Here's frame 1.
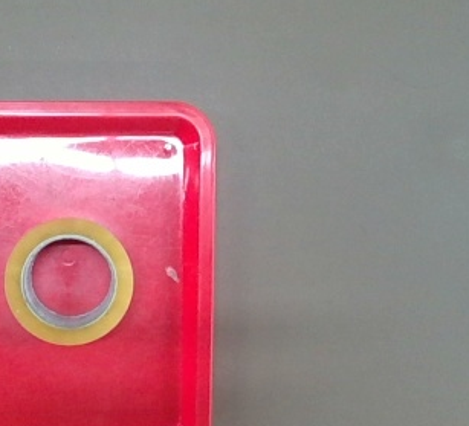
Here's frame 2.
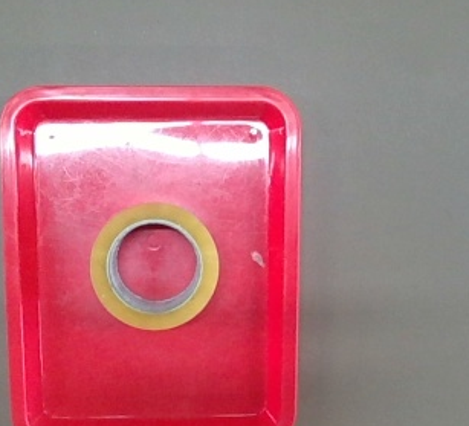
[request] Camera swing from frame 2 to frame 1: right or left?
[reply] Right
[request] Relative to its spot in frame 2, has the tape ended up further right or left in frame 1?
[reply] Left
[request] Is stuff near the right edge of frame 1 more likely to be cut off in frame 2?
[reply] Yes
